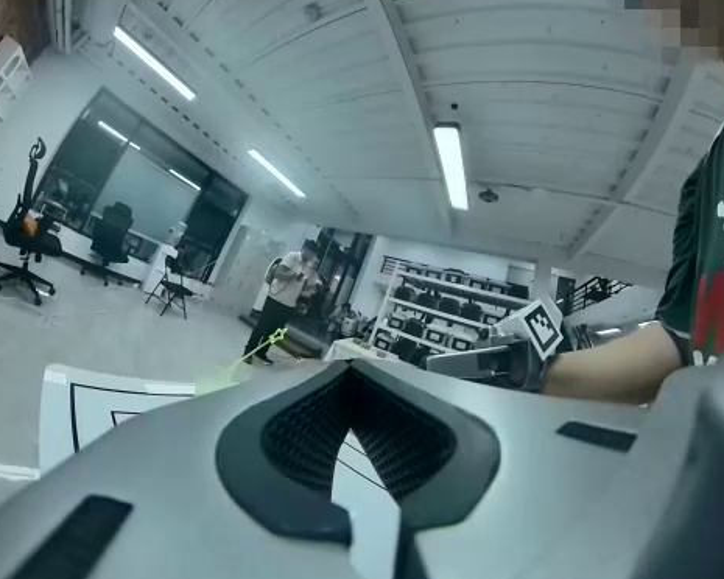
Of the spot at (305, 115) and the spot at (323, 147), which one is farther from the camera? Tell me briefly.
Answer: The spot at (323, 147) is further away.
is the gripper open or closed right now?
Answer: the gripper's fingertips look closed, meeting at the tip.
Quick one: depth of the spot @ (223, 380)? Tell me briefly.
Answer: 0.46 meters.
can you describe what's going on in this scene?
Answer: it's a wide, tilted view of a bright white room with a sloped ceiling and strip lights. someone in a light top and dark trousers stands near shelves full of dark items, and another person's arm reaches in from the right next to a black and white square marker. there are office chairs and large dark windows on the left, with the gripper in the foreground.
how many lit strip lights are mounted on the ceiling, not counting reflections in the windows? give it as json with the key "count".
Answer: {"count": 3}
